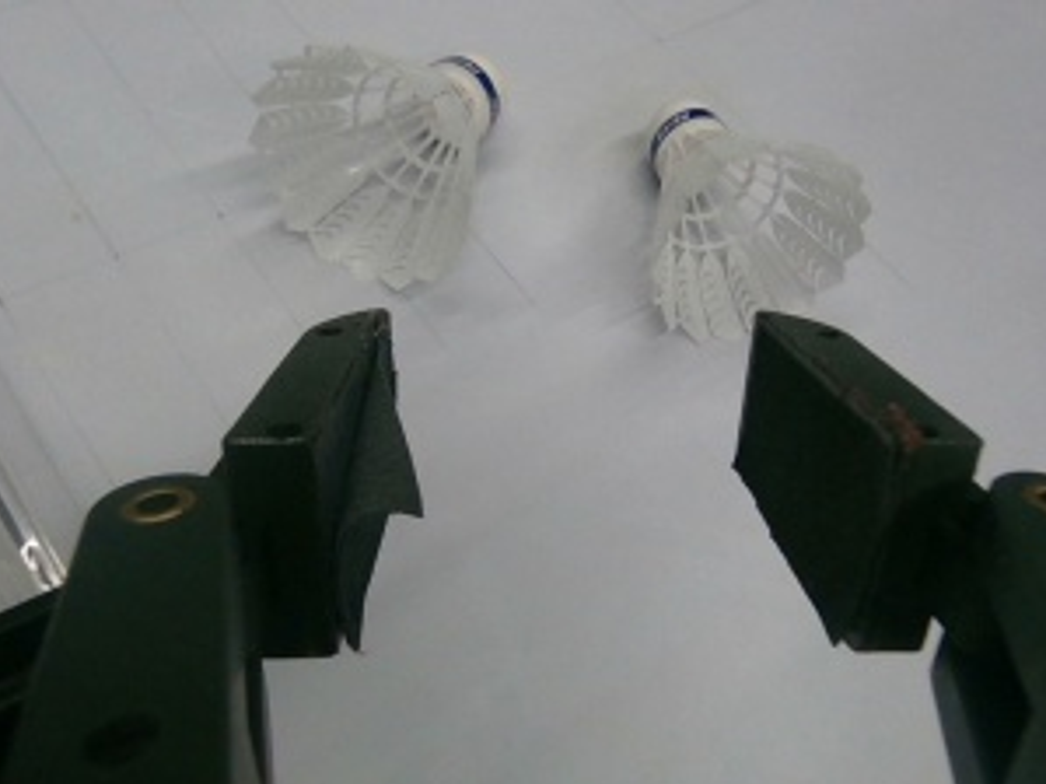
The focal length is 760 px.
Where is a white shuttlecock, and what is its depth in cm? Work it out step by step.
Position in the image: (764, 208)
Edge pixels: (657, 221), (864, 216)
Span in pixels = sqrt((864 - 657)^2 + (221 - 216)^2) = 207 px
True span ≈ 5.7 cm
Depth = focal length * true span / span in pixels = 760 * 5.7 / 207 = 20.9 cm
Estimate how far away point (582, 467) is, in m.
0.205
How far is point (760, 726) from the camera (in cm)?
18.4
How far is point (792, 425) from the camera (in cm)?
9.8
